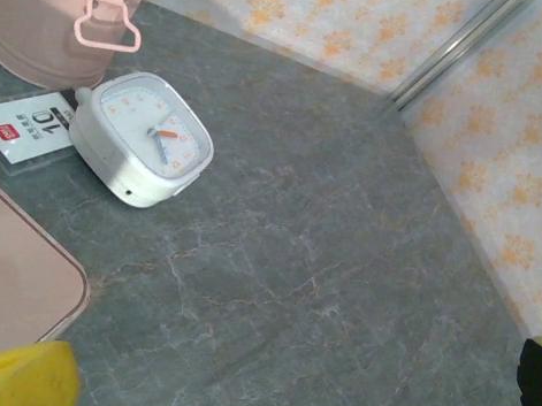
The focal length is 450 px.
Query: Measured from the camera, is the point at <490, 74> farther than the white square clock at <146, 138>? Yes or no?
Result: yes
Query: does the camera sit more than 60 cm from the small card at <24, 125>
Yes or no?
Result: no
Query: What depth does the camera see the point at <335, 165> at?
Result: approx. 55.0 cm
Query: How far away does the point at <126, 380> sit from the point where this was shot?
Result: approx. 26.8 cm
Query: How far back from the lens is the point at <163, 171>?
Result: approx. 33.1 cm
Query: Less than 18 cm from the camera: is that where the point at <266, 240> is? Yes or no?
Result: no
